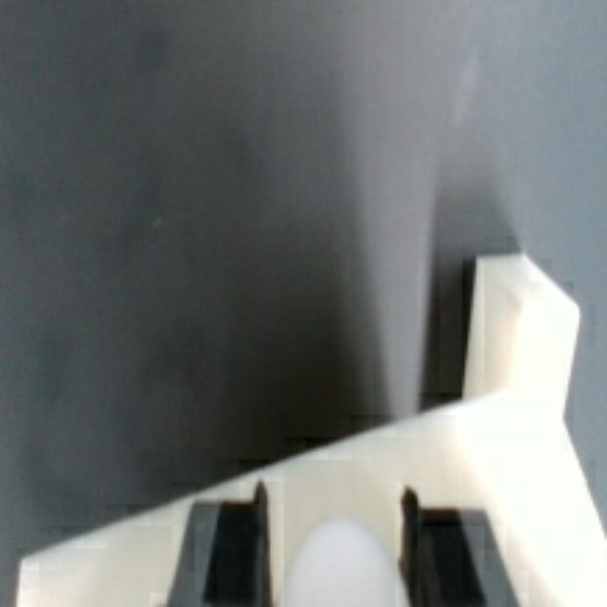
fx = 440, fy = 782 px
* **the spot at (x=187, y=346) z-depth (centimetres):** 16
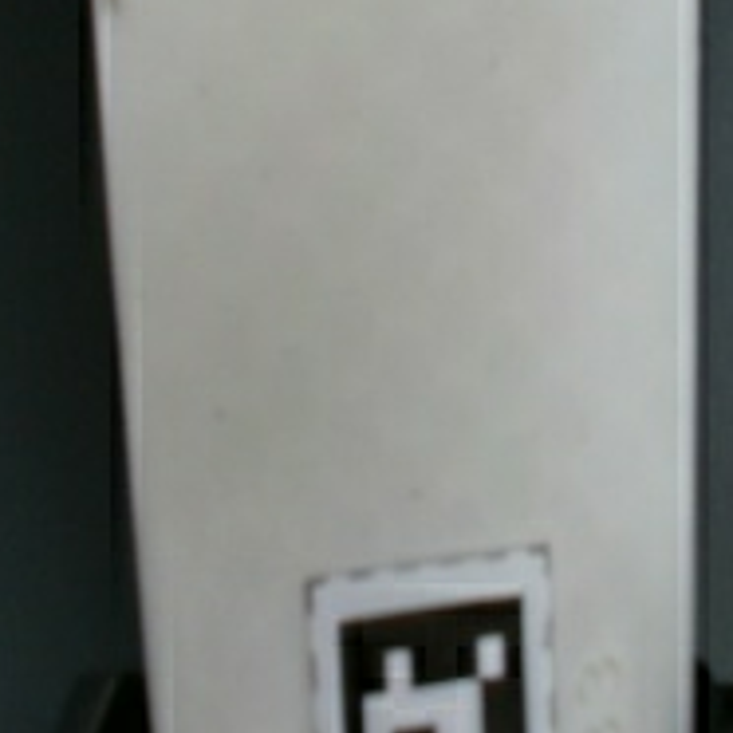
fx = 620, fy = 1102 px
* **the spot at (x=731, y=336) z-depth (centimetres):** 10
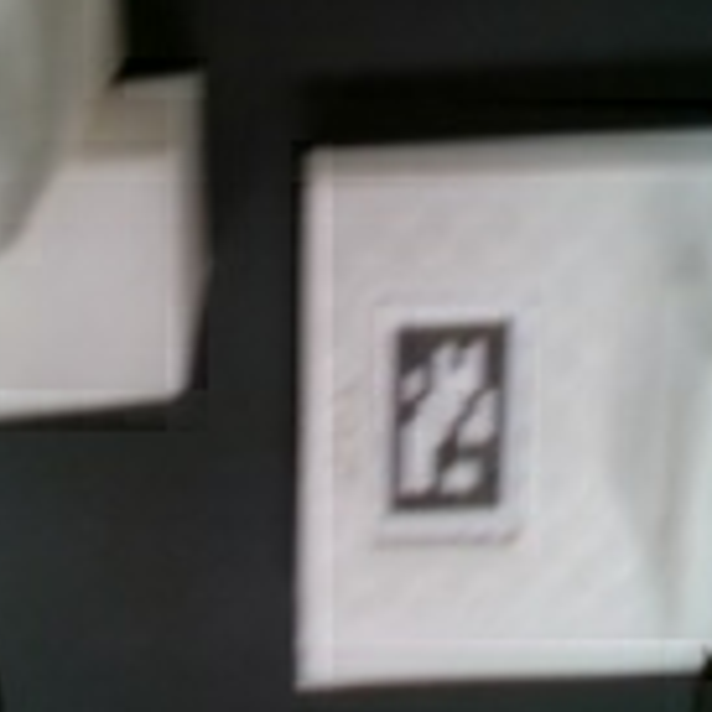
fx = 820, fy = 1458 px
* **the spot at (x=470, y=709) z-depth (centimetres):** 18
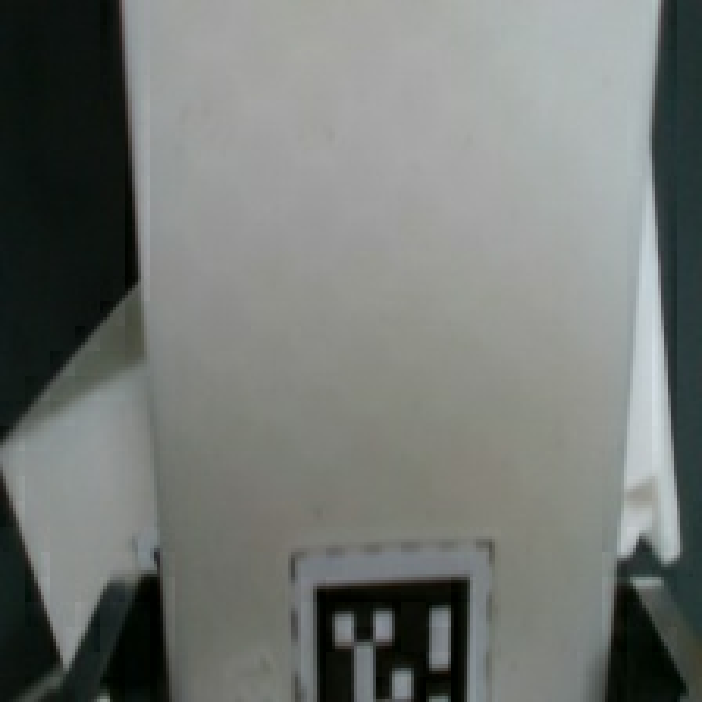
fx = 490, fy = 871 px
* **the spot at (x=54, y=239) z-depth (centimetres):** 21
